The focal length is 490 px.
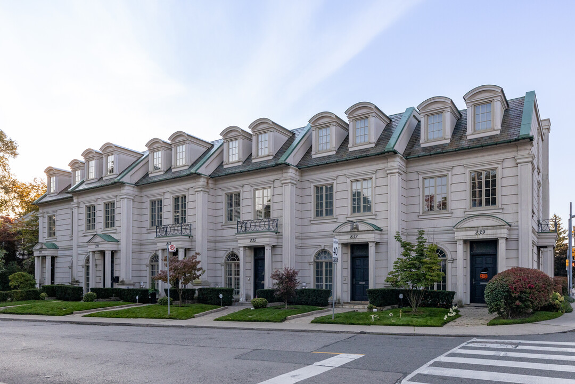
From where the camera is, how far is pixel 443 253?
77.0ft

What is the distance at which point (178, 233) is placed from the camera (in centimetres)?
2992

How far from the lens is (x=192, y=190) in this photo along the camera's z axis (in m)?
30.4

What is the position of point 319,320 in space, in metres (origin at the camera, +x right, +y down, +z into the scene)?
(1.24, 5.01, 19.20)

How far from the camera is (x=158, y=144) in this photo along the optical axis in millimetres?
32906

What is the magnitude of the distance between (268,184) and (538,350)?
18.8 metres

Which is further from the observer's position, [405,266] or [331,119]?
[331,119]

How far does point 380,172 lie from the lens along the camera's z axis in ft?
81.5

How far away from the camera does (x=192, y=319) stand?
2197 cm

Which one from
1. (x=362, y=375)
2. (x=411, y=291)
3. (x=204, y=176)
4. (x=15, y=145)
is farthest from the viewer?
(x=15, y=145)

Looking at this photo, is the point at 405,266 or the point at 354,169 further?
the point at 354,169

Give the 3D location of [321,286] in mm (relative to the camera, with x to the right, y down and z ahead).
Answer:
(1842, 5041, 26328)

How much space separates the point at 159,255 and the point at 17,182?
76.5ft

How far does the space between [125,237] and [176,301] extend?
23.6 feet

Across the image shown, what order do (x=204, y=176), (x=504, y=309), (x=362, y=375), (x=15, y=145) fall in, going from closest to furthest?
(x=362, y=375), (x=504, y=309), (x=204, y=176), (x=15, y=145)

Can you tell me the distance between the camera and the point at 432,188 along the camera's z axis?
79.6ft

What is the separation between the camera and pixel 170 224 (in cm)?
3134

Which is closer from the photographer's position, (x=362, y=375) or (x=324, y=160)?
(x=362, y=375)

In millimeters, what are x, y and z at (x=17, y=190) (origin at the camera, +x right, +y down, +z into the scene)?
(-24052, -166, 43688)

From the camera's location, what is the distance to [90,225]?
35844 mm

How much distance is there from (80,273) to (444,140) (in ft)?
89.3

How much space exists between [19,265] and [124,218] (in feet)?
72.8

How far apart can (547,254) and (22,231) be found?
4368 cm
